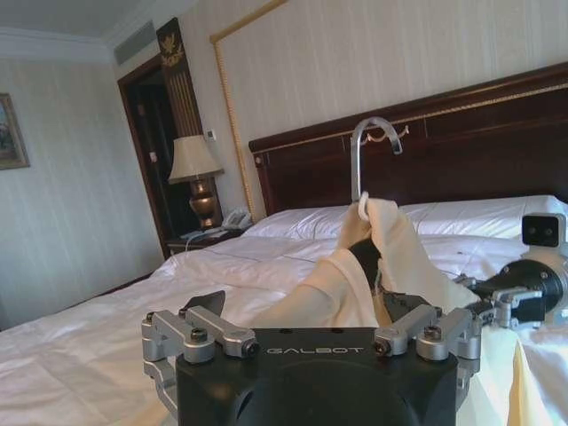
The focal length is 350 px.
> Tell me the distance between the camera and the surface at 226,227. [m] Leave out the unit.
2.6
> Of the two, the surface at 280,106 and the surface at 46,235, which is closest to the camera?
surface at 280,106
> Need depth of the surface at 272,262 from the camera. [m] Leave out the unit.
1.4
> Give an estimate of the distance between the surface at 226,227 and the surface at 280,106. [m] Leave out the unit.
0.9
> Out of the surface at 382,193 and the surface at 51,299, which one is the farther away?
surface at 51,299
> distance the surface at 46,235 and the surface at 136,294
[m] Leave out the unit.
2.1
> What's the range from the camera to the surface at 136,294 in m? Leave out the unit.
1.6
